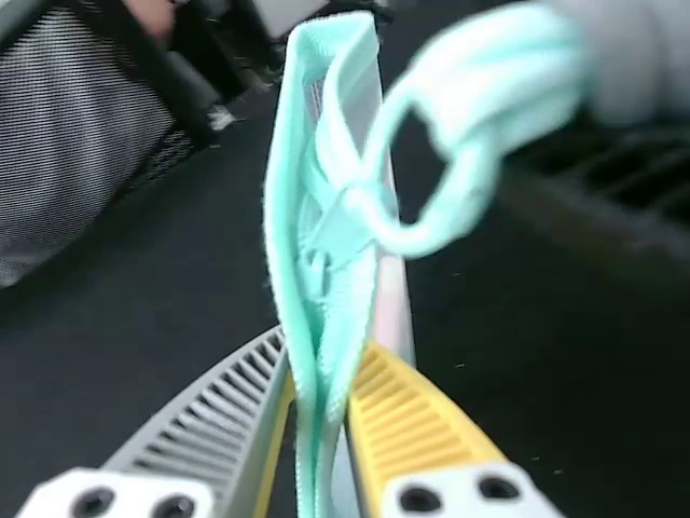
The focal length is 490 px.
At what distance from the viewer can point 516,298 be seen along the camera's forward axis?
324 mm

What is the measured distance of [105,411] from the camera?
39.3cm

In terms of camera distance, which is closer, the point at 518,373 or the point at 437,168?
the point at 518,373

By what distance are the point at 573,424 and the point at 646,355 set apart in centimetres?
5.8

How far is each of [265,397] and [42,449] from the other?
0.393 meters

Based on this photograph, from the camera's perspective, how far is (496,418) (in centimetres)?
28.9

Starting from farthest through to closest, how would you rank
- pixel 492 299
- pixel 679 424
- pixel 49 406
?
pixel 49 406, pixel 492 299, pixel 679 424

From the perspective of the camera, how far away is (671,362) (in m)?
0.274

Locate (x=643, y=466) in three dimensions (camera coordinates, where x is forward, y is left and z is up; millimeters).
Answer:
(253, -160, -110)

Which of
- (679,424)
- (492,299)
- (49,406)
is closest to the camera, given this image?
(679,424)

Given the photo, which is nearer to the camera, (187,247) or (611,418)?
(611,418)

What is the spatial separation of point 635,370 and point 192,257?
0.353 m

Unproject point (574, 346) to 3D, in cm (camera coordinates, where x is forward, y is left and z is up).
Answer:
(29.6, -14.4, -5.7)

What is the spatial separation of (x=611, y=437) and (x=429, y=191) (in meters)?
0.213

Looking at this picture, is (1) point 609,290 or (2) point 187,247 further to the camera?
(2) point 187,247

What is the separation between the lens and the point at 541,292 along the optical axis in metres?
0.320

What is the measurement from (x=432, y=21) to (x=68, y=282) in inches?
18.15

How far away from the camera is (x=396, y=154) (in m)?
0.433

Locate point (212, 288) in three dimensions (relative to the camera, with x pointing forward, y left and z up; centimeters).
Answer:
(42.3, 10.4, -3.1)

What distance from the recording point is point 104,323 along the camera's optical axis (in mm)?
446

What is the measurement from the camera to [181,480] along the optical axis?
74 millimetres

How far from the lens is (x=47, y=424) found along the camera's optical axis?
0.406 metres
